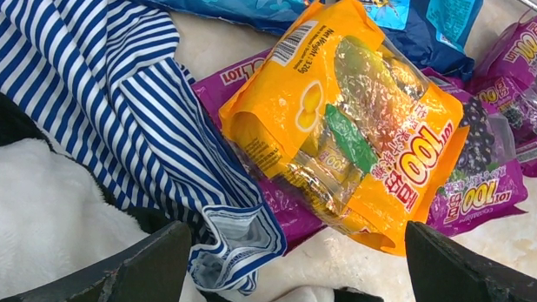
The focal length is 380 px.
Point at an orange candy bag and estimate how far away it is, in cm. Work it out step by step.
Position in the image: (338, 117)
Opposite edges: (271, 53), (434, 194)
Size in the image = √((434 − 271)² + (194 − 53)²) = 216 px
Actual size ≈ 15.9 cm
Distance from the camera = focal length × actual size / size in the image = 380 × 15.9 / 216 = 28.0 cm
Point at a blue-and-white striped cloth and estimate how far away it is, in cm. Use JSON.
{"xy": [69, 47], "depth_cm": 28.1}
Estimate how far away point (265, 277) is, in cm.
34.0
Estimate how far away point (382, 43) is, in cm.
28.2
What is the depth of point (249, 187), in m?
0.283
